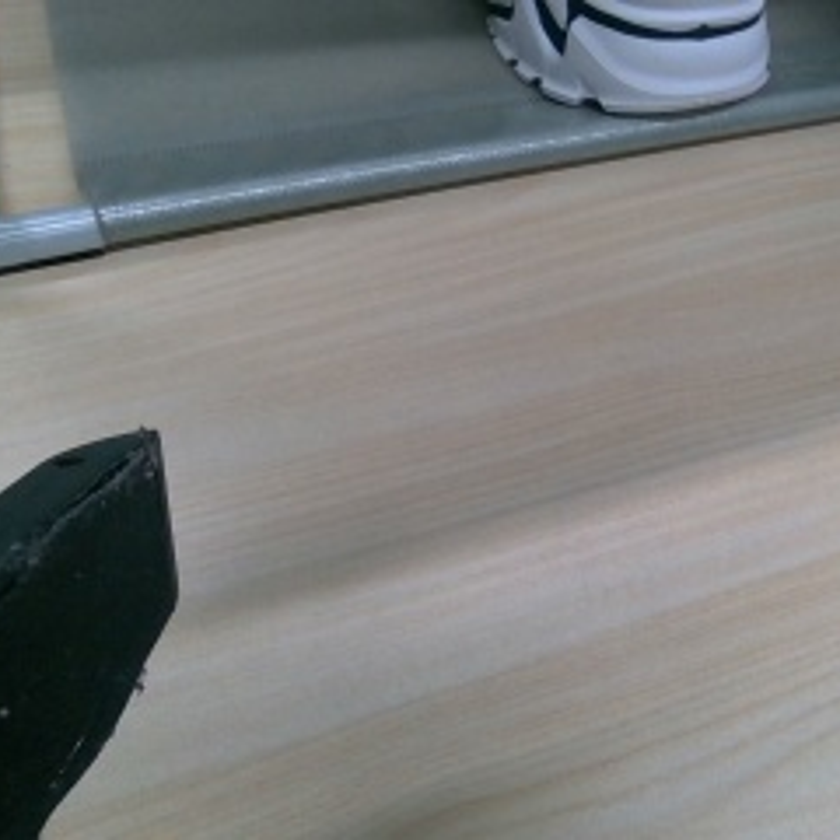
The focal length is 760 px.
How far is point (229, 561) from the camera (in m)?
0.16
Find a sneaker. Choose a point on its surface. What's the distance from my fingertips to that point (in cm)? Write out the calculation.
Where the fingertips would meet: pixel (537, 470), depth ≈ 11.4 cm
Sneaker: pixel (628, 57), depth ≈ 22.2 cm
Ahead = object depth - fingertip depth = 22.2 - 11.4 = 10.8 cm
Right of the fingertips ≈ 3.6 cm
Down from the fingertips ≈ -11.4 cm
Distance = √(ahead² + right² + down²) = √(10.8² + 3.6² + (-11.4)²) = 16.1 cm
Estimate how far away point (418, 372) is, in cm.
18.6
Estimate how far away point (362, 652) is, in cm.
15.0
